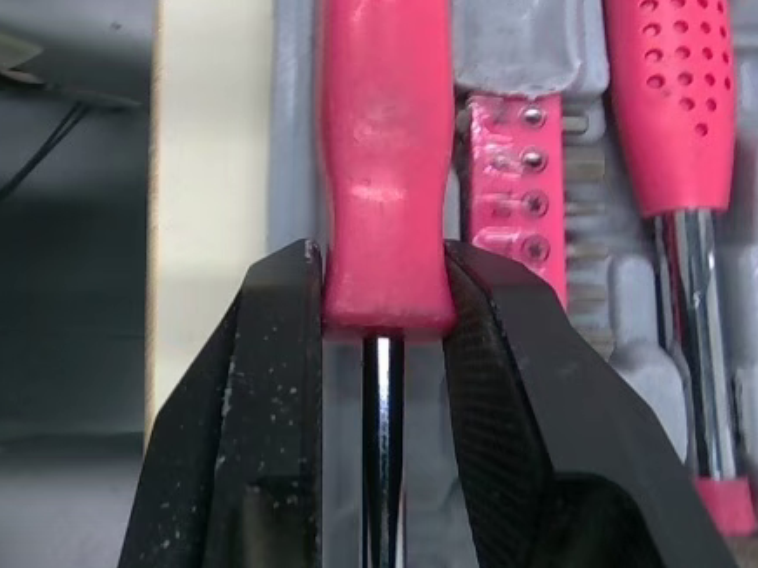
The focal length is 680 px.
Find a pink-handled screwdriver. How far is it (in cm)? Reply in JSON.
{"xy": [382, 98], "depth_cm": 9.9}
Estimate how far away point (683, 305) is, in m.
0.114
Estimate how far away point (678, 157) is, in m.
0.113
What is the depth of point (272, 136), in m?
0.123
